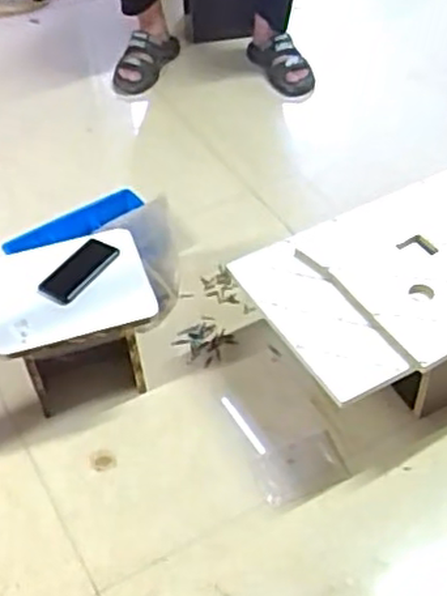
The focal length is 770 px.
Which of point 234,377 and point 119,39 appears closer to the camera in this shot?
point 234,377

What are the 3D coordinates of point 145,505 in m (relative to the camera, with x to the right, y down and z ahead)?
(-0.148, 0.395, 1.434)

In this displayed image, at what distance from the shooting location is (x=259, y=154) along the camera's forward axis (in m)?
2.208

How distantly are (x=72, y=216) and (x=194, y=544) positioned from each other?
0.885 meters

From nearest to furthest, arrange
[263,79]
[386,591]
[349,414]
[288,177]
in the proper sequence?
1. [386,591]
2. [349,414]
3. [288,177]
4. [263,79]

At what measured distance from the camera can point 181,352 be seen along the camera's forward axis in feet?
5.516

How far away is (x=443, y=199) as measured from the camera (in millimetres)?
1646

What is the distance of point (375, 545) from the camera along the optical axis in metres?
1.344

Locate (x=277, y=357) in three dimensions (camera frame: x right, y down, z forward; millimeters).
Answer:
(117, 129, 1647)

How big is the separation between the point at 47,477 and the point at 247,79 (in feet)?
4.711

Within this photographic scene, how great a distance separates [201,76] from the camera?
249.2 centimetres

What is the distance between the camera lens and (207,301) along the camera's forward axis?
177.9 centimetres

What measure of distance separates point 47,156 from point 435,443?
4.570 feet

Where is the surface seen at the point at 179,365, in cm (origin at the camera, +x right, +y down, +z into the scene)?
(-9.6, 14.8, 166.9)

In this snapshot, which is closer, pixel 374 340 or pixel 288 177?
pixel 374 340

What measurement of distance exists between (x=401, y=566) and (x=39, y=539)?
662 millimetres

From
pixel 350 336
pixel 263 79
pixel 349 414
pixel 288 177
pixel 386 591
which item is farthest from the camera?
pixel 263 79

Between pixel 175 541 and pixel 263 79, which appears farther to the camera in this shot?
pixel 263 79

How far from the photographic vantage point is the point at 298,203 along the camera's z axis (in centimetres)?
210.6

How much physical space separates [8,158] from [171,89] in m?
0.548

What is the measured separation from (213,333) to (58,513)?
0.522 m

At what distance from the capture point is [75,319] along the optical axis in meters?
1.434

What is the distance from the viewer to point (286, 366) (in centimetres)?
162.6
